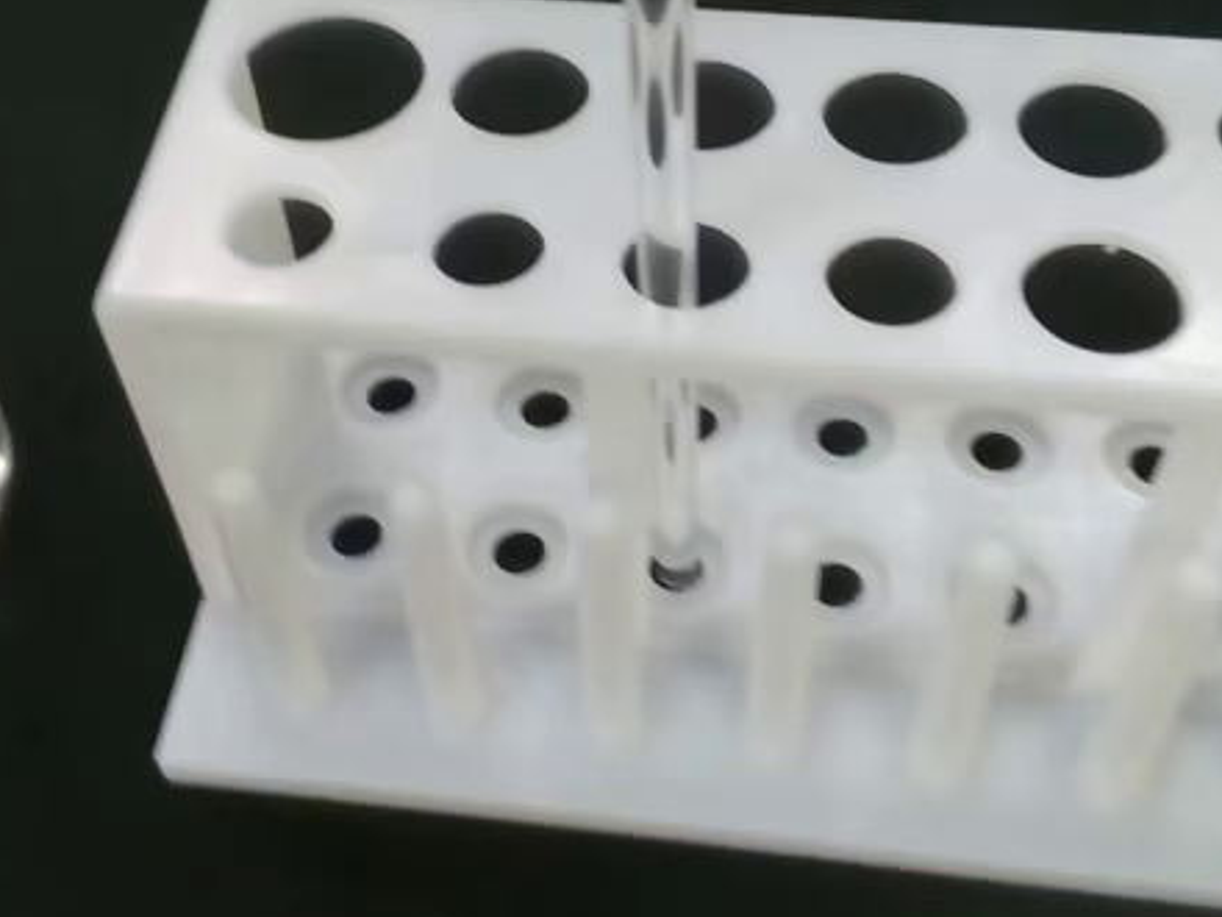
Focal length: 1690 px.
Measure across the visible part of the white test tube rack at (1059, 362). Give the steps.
True size: about 13.3 cm
Edge pixels: (749, 846), (803, 17)
Size in the image = sqrt((803 - 749)^2 + (846 - 17)^2) = 831 px
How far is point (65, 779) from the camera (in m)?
0.290
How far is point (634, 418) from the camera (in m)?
0.243
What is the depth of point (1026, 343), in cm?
22.7
